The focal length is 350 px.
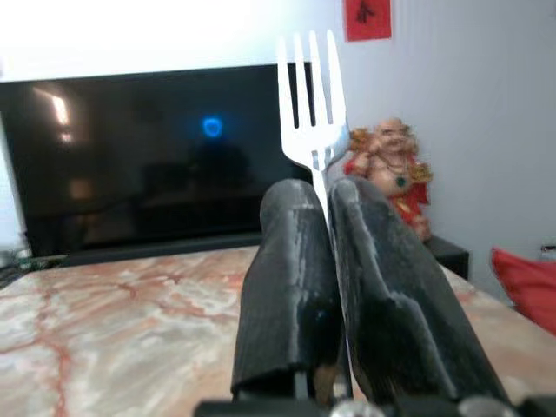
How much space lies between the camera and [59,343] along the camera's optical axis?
49.1 centimetres

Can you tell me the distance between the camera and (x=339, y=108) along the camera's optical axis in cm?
11.6

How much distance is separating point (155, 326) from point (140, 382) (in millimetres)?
127

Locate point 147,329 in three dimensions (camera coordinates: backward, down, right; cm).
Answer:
(-50.5, 17.9, -18.8)

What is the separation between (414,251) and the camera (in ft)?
0.223

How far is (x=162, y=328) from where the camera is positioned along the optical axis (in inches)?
19.84

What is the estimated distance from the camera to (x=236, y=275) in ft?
2.233

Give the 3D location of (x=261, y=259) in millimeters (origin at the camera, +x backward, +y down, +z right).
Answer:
(-74, 11, -3)

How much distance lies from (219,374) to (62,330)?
0.972 ft

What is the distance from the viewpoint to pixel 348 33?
4.239ft

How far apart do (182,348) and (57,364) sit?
0.514 feet

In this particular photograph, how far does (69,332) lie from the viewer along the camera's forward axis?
20.57 inches

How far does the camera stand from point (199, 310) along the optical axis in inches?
21.66

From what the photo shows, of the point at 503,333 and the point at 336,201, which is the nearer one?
the point at 336,201

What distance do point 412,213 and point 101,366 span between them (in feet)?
3.599

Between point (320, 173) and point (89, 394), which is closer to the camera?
point (320, 173)

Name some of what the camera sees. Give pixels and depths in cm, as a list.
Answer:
- upright fork [316,142]: 11.5 cm

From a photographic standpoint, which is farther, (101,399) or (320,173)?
(101,399)
